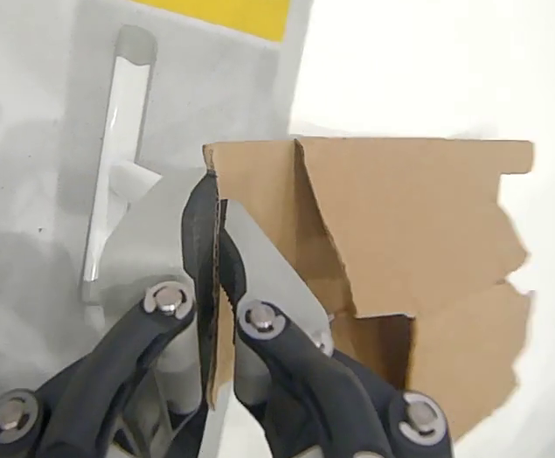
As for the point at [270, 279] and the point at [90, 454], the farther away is the point at [270, 279].
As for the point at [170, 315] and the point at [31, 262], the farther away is the point at [31, 262].
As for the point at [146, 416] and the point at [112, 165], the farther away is the point at [112, 165].
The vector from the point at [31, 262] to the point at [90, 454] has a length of 75.1 cm.
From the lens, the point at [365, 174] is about 17.5 cm away.
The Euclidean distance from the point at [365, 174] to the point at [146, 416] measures 12.7 cm.
